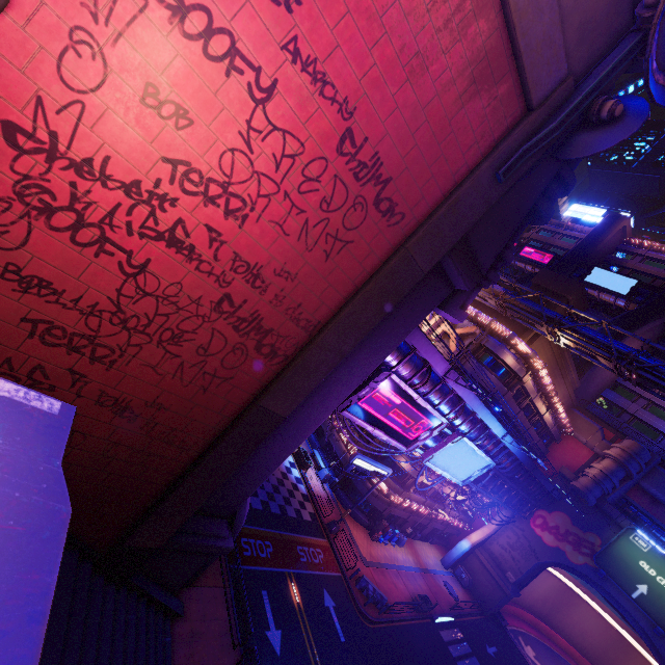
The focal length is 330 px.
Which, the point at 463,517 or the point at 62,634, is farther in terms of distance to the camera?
the point at 463,517

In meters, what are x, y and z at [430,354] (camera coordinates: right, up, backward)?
(4.68, -1.07, -15.85)

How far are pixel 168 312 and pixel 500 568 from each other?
48.9 metres

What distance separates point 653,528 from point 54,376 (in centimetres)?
5324

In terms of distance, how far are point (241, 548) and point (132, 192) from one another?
799 inches

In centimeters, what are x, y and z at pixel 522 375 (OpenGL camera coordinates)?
(1756, -399, -3080)

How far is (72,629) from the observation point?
28.9 feet

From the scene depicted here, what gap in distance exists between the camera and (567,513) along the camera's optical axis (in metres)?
38.4

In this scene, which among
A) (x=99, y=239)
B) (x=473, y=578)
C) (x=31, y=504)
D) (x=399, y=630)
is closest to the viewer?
(x=31, y=504)

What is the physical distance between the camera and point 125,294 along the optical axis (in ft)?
23.7

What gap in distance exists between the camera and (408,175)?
863cm

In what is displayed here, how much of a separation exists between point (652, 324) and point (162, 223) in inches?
2311

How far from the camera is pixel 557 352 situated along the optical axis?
3494 cm

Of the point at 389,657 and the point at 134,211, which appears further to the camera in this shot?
the point at 389,657

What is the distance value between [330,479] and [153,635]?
921 inches

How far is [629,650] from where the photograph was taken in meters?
49.7

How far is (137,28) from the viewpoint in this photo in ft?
17.7

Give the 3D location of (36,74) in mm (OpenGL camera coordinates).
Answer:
(-4602, 4019, -5176)

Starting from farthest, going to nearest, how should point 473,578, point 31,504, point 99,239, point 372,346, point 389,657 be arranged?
point 473,578, point 389,657, point 372,346, point 99,239, point 31,504

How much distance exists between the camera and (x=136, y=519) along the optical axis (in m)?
10.5

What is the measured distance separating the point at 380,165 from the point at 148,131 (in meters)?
5.05

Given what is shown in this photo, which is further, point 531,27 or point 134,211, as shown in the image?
point 531,27

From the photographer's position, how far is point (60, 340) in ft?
23.4
